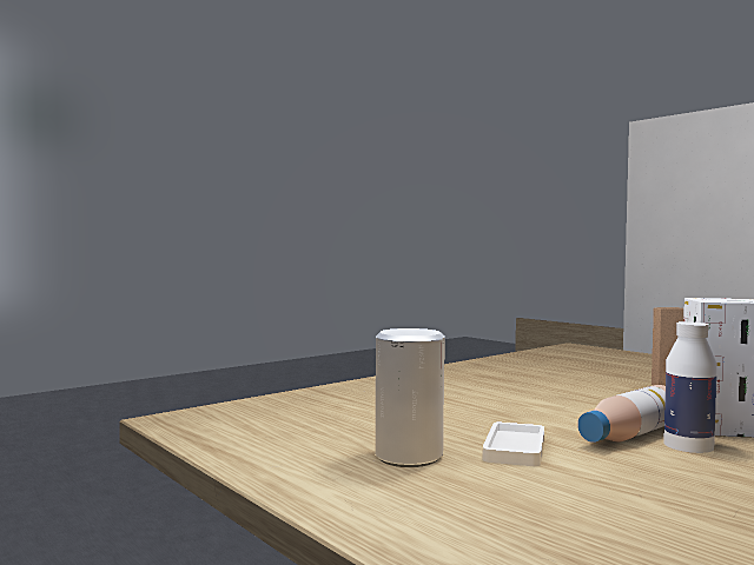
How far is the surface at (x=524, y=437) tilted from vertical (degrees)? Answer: 88°
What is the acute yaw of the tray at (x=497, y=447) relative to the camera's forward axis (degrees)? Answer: 18°
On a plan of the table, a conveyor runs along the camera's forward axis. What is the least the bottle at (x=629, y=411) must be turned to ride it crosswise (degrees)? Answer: 37°
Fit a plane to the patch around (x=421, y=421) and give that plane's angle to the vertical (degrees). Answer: 0°
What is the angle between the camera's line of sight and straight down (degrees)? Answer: 87°
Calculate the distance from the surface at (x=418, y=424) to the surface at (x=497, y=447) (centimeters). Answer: 9.9 cm
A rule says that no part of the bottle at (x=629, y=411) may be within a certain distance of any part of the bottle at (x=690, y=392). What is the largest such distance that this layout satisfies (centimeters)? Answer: 1.0 cm
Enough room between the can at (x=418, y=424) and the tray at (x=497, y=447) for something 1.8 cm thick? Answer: yes
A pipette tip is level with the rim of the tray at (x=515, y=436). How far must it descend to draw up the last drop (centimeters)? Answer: 0.8 cm
